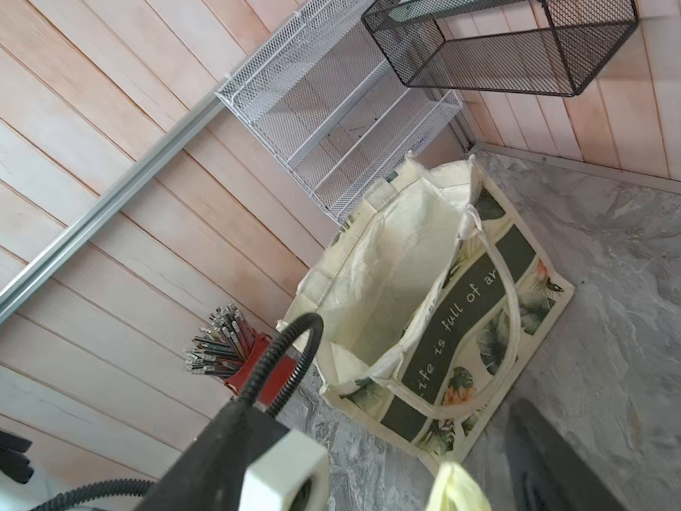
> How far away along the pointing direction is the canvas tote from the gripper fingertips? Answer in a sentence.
In the pointing direction, the distance still to close between the jaws and the canvas tote is 24.9 cm.
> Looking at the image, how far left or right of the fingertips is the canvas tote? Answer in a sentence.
To be in line with the canvas tote, the fingertips should slide 6.4 cm to the right.
